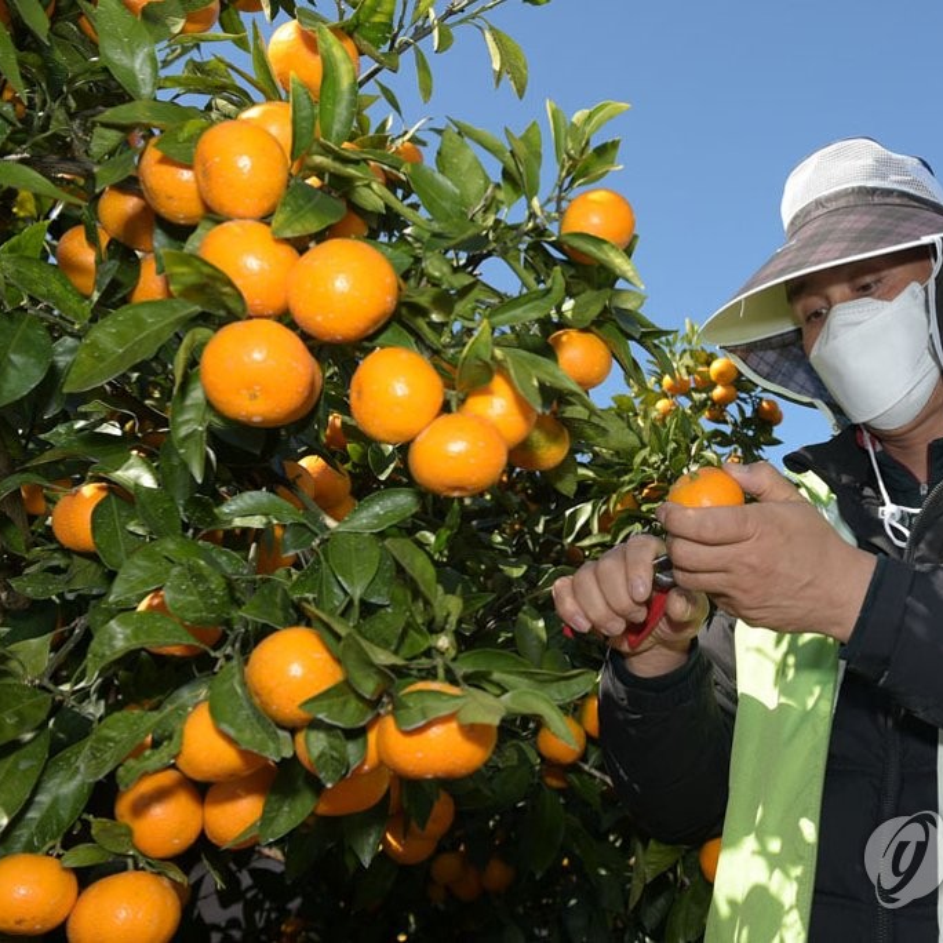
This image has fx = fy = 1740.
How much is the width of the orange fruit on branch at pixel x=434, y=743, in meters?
0.074 m
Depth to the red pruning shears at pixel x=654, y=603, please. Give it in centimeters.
148.5 cm
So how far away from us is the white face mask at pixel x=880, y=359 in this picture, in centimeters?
159.9 cm
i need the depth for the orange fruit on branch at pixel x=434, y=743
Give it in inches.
43.2 in
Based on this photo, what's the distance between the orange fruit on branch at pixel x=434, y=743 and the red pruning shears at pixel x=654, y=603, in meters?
0.414 m
